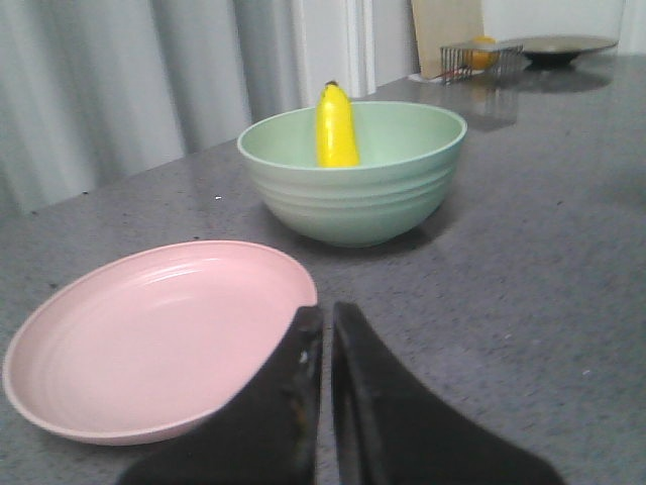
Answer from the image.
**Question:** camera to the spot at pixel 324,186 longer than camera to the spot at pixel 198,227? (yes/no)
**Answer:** No.

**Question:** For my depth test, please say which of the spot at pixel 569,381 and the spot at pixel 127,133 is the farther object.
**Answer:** The spot at pixel 127,133.

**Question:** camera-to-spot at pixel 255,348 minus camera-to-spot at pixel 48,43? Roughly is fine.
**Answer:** -25 centimetres.

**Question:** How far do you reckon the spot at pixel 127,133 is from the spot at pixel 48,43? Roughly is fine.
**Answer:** 14 centimetres.

